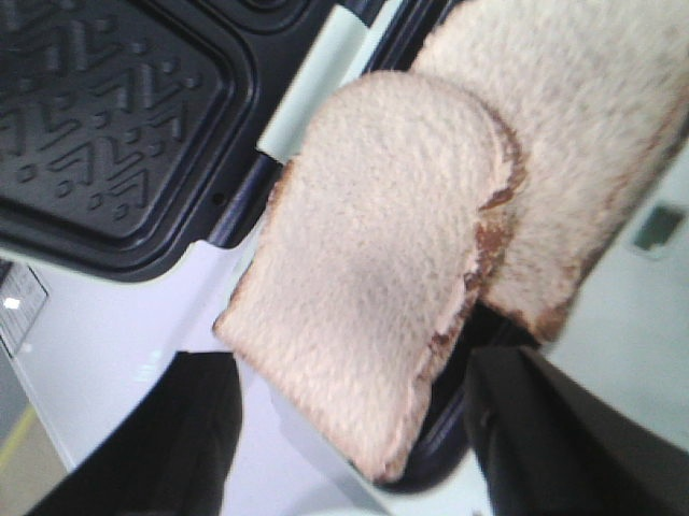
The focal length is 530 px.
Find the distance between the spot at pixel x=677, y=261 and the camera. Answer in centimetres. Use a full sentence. Along the camera's viewing axis, the spot at pixel x=677, y=261 is 16.3 cm out.
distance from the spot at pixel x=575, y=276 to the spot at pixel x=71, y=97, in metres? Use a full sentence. The distance of the spot at pixel x=575, y=276 from the spot at pixel x=71, y=97 is about 0.186 m.
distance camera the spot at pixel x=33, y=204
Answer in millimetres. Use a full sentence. The z-distance from the camera to the spot at pixel x=33, y=204 is 207 mm.
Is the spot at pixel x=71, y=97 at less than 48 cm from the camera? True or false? true
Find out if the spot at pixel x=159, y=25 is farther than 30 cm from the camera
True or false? false
